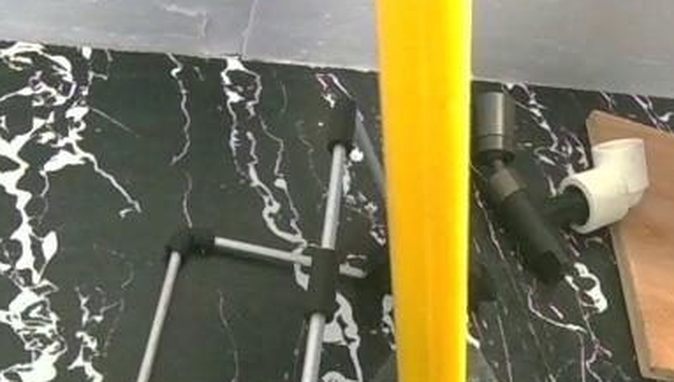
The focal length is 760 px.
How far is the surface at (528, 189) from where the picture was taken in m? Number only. 0.470
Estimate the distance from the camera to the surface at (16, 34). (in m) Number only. 0.459
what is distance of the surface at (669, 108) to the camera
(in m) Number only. 0.619
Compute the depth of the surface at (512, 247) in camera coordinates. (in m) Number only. 0.460
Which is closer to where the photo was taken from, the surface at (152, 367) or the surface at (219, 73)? surface at (152, 367)
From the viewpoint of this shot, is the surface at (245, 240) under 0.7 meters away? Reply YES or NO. YES
